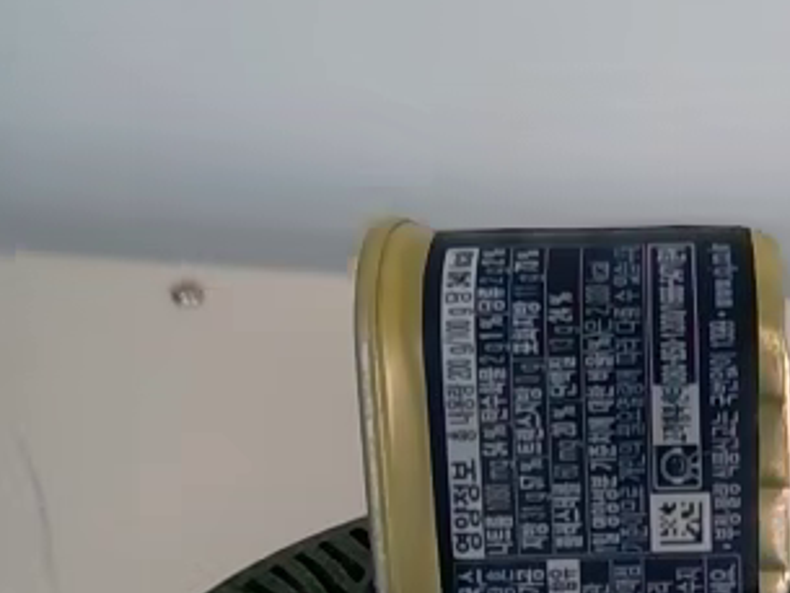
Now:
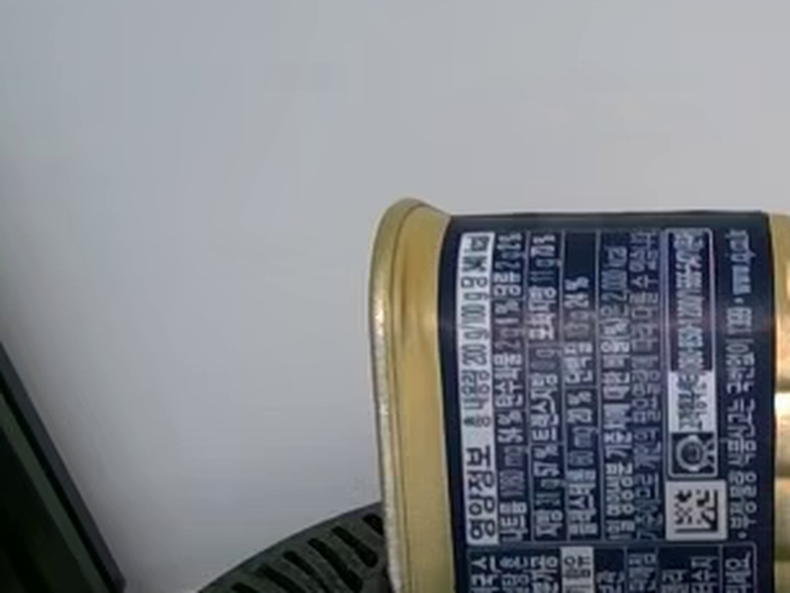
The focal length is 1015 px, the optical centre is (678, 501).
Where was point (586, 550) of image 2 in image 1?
moved
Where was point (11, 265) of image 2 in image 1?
out of view
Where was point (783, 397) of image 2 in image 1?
moved
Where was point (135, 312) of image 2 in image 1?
out of view
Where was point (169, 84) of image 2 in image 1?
out of view
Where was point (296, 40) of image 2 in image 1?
out of view
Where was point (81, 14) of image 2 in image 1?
out of view
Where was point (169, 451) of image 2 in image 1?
[1, 97]
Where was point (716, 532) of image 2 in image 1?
moved
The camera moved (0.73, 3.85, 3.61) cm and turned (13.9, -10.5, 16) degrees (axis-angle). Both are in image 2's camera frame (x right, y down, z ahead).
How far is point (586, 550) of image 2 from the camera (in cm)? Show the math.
Match in image 1: it moved, so can't triangulate
Depth by eye ~ 11.1 cm
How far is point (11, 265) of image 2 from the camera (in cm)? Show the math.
Match in image 1: out of view, so can't triangulate
Depth by eye ~ 42.1 cm
